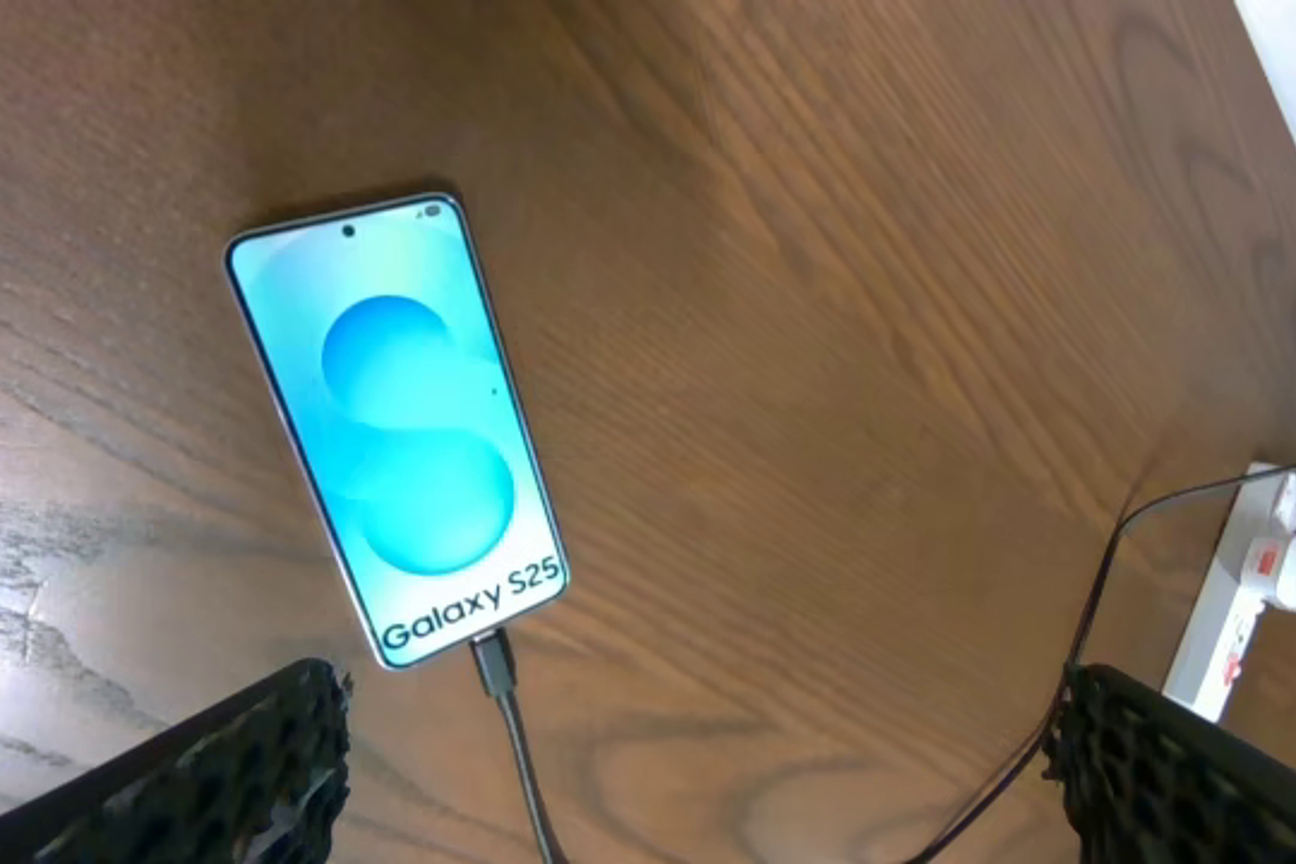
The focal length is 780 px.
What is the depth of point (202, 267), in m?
0.22
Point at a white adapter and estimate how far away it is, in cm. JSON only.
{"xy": [1263, 565], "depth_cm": 57.2}
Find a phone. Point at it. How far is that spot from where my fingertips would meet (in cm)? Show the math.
Where the fingertips would meet: pixel (690, 709), depth ≈ 9.5 cm
Phone: pixel (358, 279), depth ≈ 23.4 cm
Ahead = object depth - fingertip depth = 23.4 - 9.5 = 13.9 cm
Right of the fingertips ≈ -10.1 cm
Down from the fingertips ≈ -8.0 cm
Distance = √(ahead² + right² + down²) = √(13.9² + (-10.1)² + (-8.0)²) = 19.0 cm
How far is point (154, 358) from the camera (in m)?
0.21
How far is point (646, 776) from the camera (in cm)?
33.3
